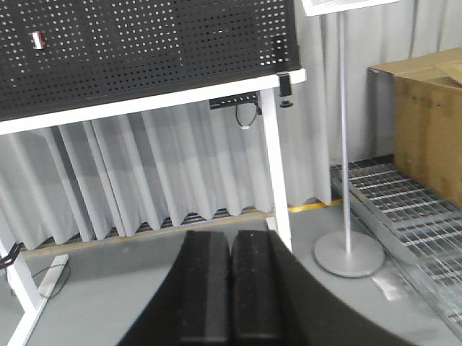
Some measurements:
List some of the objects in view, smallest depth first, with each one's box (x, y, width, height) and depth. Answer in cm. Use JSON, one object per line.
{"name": "black pegboard", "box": [0, 0, 300, 120], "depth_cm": 85.7}
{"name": "black clamp", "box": [272, 35, 21, 73], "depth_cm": 90.3}
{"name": "metal wire rack", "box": [349, 162, 113, 178], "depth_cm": 132.2}
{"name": "cardboard box", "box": [373, 48, 89, 160], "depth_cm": 137.8}
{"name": "white metal stand", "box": [0, 210, 69, 136], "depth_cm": 142.7}
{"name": "white metal stand", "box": [314, 12, 71, 266], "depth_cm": 146.1}
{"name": "gray curtain", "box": [0, 0, 462, 249], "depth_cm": 171.1}
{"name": "cardboard box", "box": [367, 48, 95, 108], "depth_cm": 179.5}

